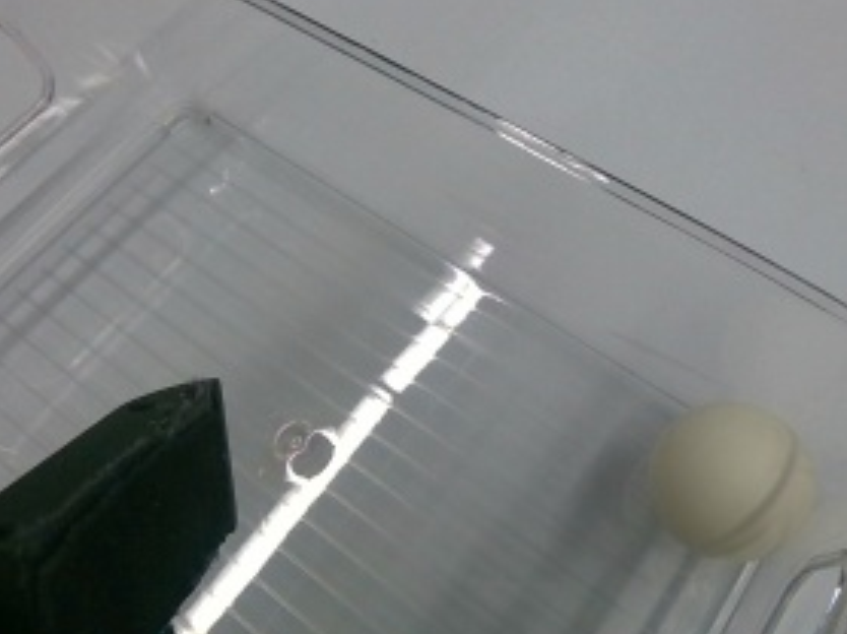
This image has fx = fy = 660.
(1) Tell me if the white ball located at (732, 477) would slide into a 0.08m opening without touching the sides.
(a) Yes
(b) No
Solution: (a)
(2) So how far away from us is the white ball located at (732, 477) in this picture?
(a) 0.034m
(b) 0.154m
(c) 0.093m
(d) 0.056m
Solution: (b)
